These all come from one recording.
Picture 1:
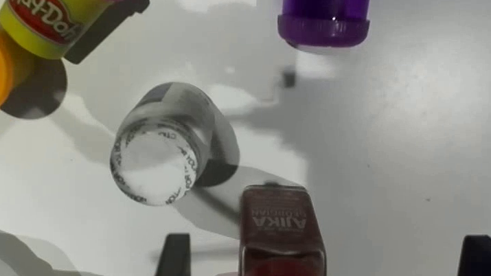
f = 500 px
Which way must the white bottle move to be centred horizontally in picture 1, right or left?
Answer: Right.
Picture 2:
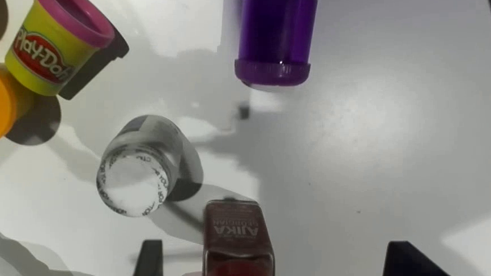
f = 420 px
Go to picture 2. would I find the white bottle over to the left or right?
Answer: Left.
